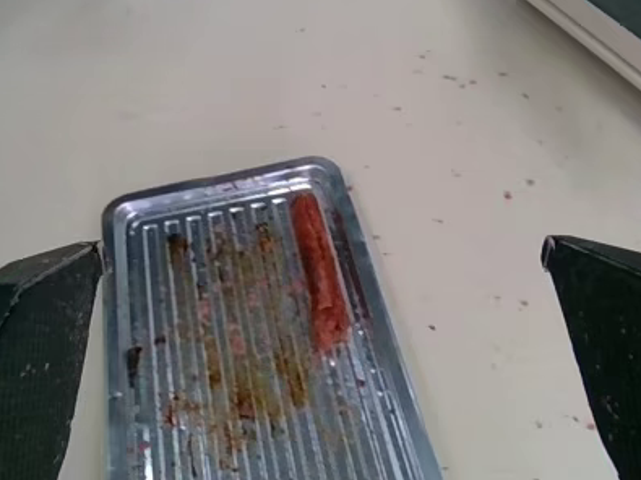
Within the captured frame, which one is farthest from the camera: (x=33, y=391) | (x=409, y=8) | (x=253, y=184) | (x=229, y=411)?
(x=409, y=8)

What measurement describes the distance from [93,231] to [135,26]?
199 mm

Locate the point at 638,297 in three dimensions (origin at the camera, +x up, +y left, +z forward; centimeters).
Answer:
(-0.7, -3.9, 8.0)

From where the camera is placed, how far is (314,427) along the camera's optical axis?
0.954 ft

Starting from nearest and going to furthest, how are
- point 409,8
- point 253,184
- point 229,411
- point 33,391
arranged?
1. point 33,391
2. point 229,411
3. point 253,184
4. point 409,8

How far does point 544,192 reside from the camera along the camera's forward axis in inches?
14.01

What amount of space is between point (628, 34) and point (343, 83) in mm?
171

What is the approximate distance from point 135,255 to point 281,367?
102 mm

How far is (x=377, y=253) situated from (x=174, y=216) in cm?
11.4

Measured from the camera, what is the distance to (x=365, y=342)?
308 millimetres

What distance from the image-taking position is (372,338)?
307 millimetres

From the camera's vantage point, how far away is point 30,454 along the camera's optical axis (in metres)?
0.075

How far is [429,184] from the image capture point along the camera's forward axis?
0.368 metres

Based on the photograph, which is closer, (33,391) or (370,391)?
(33,391)

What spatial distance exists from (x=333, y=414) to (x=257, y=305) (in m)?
0.067

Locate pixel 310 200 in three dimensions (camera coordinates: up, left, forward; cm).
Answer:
(2.2, 0.6, 34.8)

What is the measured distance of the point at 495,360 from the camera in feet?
1.008

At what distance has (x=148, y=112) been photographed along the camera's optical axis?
42.3 cm

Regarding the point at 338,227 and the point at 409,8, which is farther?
the point at 409,8

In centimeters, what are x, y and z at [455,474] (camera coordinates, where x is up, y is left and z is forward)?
(-10.0, -5.7, 28.1)

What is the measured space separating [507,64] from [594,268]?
35.4 centimetres

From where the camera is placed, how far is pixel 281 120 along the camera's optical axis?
1.339 feet

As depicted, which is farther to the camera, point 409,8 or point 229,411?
point 409,8
